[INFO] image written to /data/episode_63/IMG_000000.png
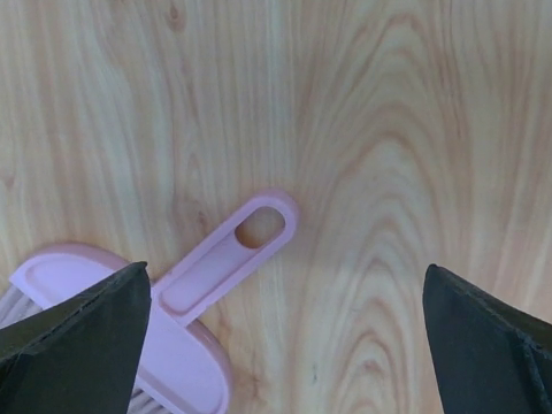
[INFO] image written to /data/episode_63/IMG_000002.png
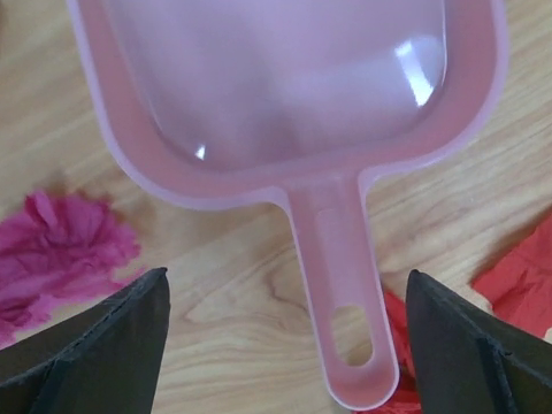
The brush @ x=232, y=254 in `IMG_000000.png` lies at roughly 19.8 cm from the camera.
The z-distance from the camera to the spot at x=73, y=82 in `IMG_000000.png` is 18.4 cm.
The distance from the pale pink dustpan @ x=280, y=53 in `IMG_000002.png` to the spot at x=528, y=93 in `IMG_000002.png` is 9.7 cm.
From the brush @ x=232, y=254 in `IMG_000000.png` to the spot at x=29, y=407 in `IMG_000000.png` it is 12.1 cm.
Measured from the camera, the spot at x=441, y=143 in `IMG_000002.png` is 17.0 cm away.
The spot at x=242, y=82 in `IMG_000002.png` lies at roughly 19.1 cm from the camera.
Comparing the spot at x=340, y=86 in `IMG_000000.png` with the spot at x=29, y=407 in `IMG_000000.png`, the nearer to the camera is the spot at x=29, y=407 in `IMG_000000.png`.
